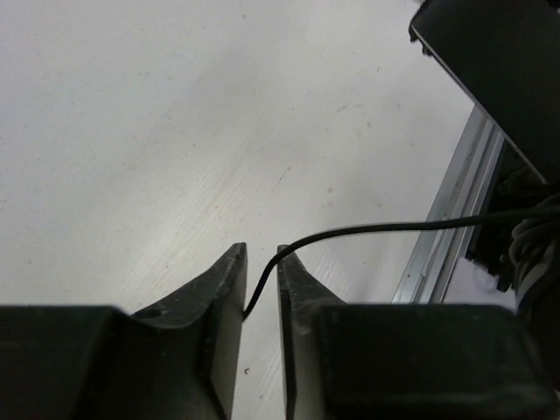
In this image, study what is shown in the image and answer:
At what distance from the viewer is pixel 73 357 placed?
0.106 ft

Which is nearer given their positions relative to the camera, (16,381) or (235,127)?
(16,381)

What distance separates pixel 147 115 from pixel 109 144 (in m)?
0.047

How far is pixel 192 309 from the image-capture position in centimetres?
7.9

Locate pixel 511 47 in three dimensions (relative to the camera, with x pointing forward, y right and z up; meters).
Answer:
(0.088, 0.062, 0.043)

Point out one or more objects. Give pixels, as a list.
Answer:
- thin black cord (376, 230)

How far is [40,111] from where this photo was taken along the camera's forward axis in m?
0.322

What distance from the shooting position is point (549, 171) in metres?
0.086

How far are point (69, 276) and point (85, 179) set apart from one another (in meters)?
0.088

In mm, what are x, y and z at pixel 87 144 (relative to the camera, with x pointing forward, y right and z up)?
(321, -175, 65)

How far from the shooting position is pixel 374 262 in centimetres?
34.3

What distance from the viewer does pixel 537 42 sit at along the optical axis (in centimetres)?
8.5

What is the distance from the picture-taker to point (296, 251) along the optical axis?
1.083 ft

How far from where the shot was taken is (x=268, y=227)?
0.332m

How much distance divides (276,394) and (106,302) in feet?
0.533

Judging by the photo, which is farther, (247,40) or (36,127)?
(247,40)

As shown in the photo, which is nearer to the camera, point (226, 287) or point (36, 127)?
point (226, 287)

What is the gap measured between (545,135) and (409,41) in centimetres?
43.4
